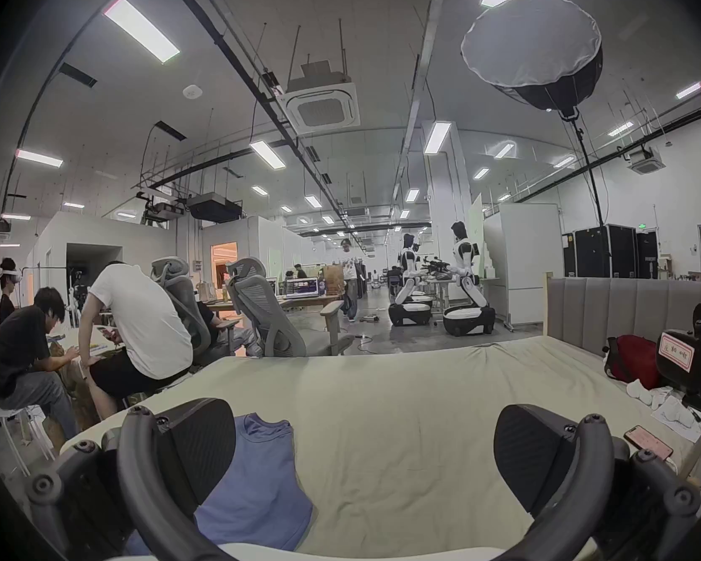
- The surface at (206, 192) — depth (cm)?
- Roughly 648.2cm from the viewpoint.
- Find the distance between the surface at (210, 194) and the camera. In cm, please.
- It's about 562.5cm away.
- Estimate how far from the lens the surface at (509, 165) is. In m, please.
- Approximately 6.075m.
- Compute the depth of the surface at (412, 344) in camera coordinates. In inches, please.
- Around 112.2in.
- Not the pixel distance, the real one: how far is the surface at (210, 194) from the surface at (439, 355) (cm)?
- It comes to 682.9cm.
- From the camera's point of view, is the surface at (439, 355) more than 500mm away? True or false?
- True
